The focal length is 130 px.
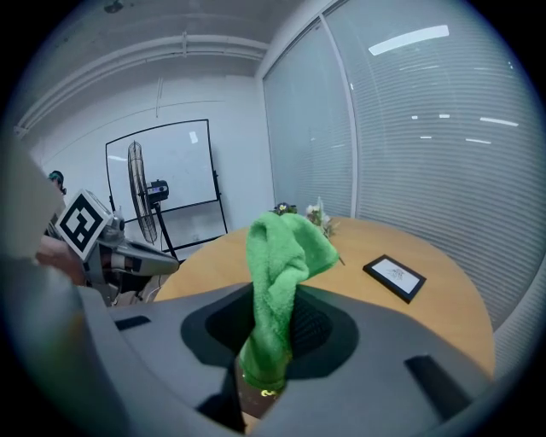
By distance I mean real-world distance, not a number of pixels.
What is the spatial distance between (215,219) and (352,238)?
1.440m

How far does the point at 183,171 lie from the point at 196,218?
55.7 centimetres

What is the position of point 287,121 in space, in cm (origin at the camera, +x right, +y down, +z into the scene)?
(12.0, -95.6, 106.7)

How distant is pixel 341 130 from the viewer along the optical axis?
0.654 metres

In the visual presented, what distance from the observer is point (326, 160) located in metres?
0.827

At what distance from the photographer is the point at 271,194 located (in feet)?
5.331

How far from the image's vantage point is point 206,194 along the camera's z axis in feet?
4.081

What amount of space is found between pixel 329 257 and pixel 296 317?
6.1 centimetres

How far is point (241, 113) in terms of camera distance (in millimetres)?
1297

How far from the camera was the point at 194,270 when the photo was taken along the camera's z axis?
366mm

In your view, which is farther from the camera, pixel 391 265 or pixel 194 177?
pixel 194 177

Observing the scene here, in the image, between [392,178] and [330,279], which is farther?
[392,178]

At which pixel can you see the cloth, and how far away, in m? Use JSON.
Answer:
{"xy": [286, 248], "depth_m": 0.097}

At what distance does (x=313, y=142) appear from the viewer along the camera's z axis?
880 millimetres

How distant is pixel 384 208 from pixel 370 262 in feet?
1.441

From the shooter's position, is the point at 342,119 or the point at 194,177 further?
the point at 194,177

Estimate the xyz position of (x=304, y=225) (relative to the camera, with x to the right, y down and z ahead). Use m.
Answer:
(0.028, 0.005, 0.118)

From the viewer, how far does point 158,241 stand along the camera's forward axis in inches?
49.19
